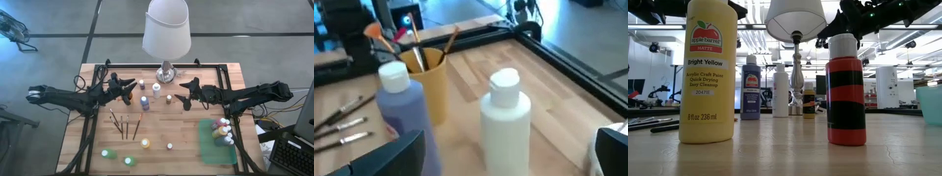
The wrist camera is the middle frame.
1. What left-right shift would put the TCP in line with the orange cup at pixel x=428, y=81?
The TCP must translate sideways to align with the orange cup at pixel x=428, y=81, by 10.1 centimeters to the left.
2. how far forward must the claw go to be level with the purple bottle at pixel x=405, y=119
The approach-axis offset between the TCP and the purple bottle at pixel x=405, y=119 is 15.6 centimeters.
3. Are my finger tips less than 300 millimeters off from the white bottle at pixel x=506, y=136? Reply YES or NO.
YES.
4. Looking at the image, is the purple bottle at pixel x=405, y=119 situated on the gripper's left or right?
With the gripper as reference, the purple bottle at pixel x=405, y=119 sits to the left.
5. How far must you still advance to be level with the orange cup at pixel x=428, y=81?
To be level with the orange cup at pixel x=428, y=81, the gripper must still advance 27.3 centimeters.
